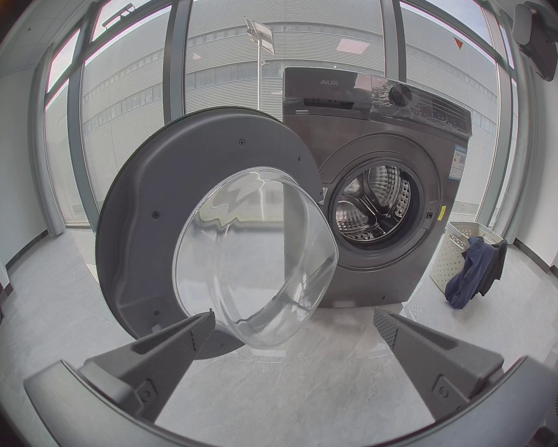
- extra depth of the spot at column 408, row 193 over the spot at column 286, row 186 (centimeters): 22.7
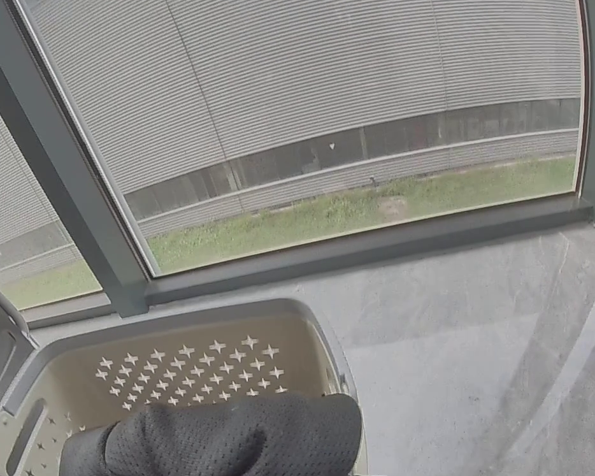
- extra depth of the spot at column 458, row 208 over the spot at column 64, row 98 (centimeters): 32.1
